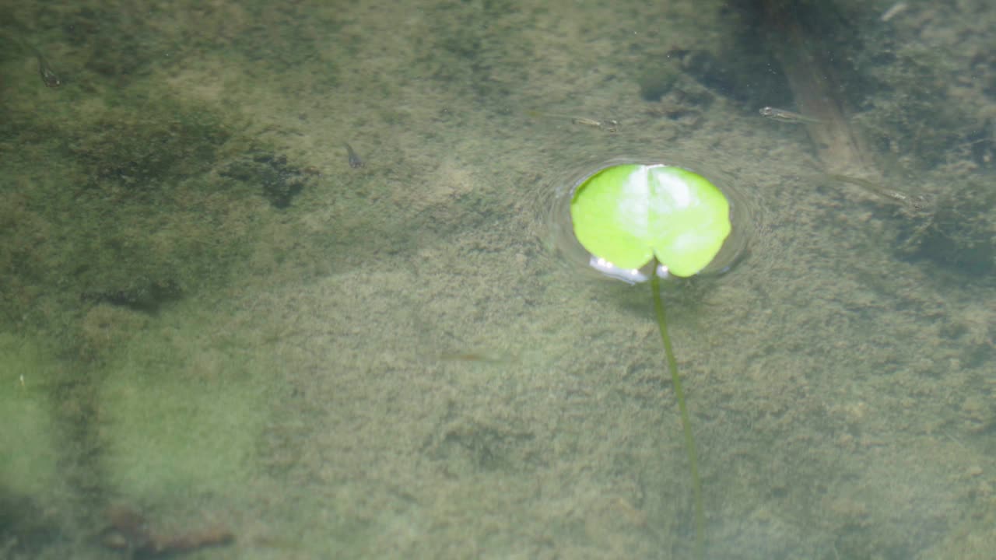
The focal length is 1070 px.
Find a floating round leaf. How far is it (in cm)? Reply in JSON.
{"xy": [650, 217], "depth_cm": 40.5}
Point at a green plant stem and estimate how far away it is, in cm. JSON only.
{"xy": [685, 418], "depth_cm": 38.7}
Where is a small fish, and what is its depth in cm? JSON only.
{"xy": [582, 120], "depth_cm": 48.2}
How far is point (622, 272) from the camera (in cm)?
42.3
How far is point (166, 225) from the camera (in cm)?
43.0
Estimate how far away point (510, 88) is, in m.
0.494
